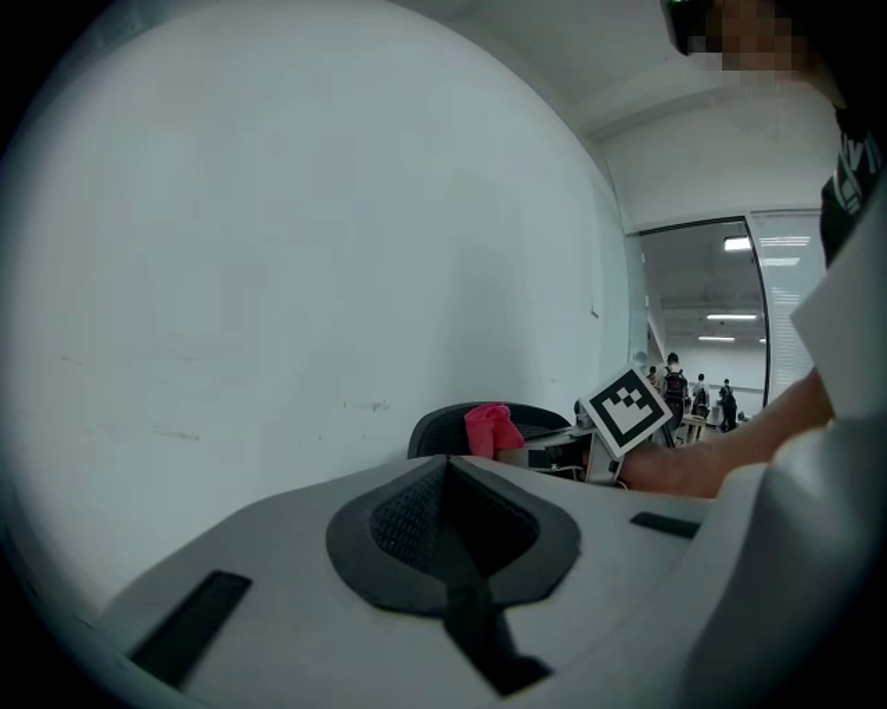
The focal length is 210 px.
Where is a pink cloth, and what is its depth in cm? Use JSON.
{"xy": [491, 432], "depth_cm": 23.6}
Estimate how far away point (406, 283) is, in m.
0.327
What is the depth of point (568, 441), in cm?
18.2
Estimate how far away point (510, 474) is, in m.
0.086
